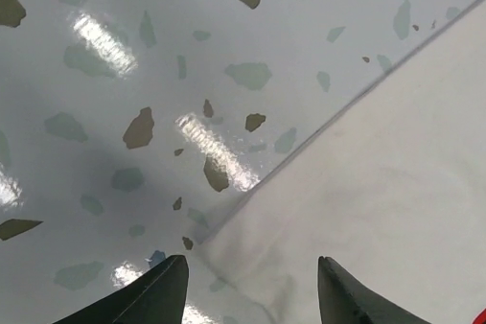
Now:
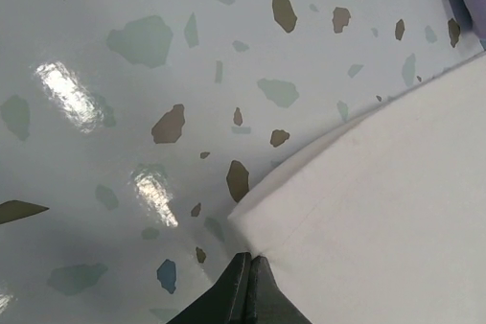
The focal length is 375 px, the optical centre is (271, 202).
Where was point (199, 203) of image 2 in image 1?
[180, 197]
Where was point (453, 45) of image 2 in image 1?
out of view
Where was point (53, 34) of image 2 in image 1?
[12, 63]
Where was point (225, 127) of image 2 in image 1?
[196, 121]
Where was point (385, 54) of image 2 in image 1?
[372, 7]
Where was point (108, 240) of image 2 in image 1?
[100, 241]
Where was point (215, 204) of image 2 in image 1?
[195, 196]
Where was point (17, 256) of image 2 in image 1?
[25, 264]
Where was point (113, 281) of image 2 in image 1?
[111, 274]
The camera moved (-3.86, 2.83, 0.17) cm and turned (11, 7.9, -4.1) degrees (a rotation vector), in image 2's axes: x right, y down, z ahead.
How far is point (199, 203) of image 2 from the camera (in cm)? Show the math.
Same point in image 1: (180, 197)
Lens distortion: small
With the camera's turn undone = (180, 197) rotated by (-11, -7.9, 4.1) degrees = (119, 262)
Disparity in x = 119 - 199 = -80 px
Pixels from centre = 119 - 271 = -152 px
Depth = (focal length * move right - pixels from centre * move ahead) / disparity = (375 * (-3.86) - (-152) * 0.17) / (-80) = (-1447.5 - (-25.84)) / (-80) = -1421.66 / (-80) = 17.8 cm
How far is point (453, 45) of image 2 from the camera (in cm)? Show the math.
Same point in image 1: out of view, so can't triangulate
Depth by eye ≈ 26.8 cm
